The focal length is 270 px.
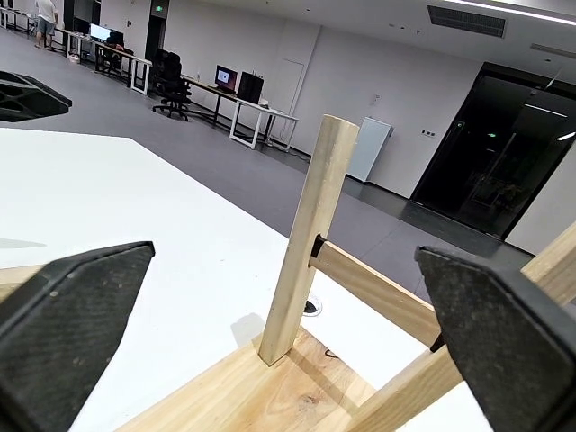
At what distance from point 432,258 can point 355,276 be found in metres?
0.12

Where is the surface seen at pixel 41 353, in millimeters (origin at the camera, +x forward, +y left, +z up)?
(51, 46, -23)

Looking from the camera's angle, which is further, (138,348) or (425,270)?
(138,348)

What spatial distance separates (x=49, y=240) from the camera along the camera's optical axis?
1.028 ft

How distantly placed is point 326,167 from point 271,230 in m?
0.35

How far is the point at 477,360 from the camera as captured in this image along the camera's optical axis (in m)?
0.07

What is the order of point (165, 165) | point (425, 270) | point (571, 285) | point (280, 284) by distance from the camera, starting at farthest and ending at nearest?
point (165, 165), point (280, 284), point (571, 285), point (425, 270)

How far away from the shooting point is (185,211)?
0.49 metres

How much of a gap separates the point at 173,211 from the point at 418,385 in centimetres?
43.1

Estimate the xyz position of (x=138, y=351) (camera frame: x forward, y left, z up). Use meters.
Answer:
(0.233, 0.126, -0.102)

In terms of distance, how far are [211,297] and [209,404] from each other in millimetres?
139

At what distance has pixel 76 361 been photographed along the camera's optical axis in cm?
6.1

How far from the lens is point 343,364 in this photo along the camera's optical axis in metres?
0.27

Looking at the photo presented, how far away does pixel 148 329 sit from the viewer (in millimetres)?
255

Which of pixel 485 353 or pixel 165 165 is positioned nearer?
pixel 485 353

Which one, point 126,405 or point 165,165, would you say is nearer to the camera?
point 126,405

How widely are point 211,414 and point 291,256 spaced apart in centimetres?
12.4

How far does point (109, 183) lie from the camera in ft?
1.60

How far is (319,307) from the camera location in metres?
0.37

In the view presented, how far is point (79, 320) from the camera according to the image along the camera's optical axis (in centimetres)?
6.2

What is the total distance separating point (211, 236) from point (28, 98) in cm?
28.4

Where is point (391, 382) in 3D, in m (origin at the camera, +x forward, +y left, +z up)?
(0.207, -0.080, -0.114)

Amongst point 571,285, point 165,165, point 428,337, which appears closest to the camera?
point 571,285
